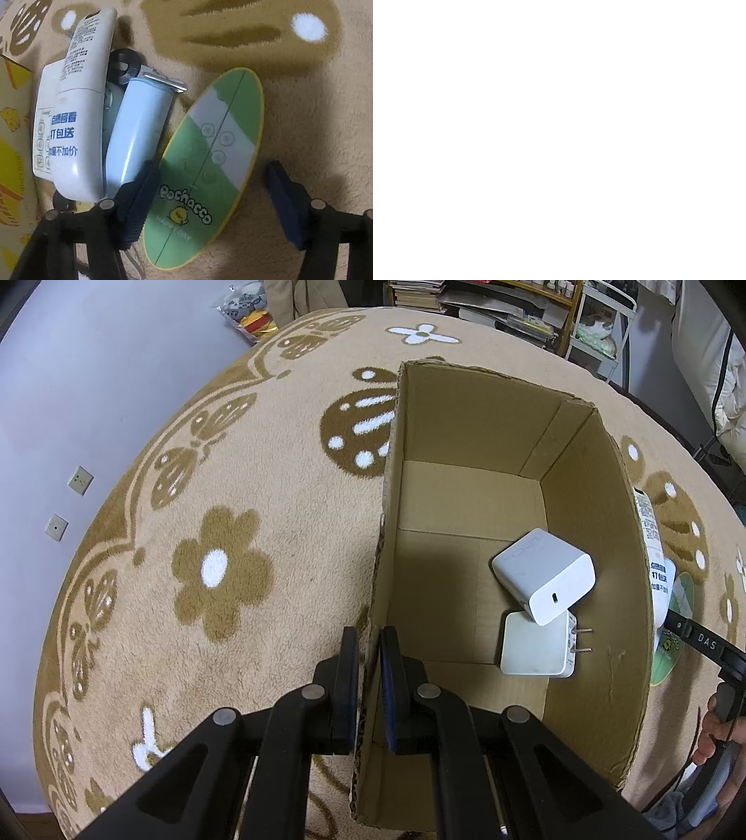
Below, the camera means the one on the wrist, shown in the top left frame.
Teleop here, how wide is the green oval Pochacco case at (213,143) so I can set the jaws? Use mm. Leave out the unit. 52
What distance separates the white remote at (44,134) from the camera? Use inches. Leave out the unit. 5.1
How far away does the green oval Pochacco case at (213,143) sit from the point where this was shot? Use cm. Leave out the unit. 11.7
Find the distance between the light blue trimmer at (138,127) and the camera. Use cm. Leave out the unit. 11.2
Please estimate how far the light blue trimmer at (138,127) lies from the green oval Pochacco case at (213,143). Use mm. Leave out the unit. 44
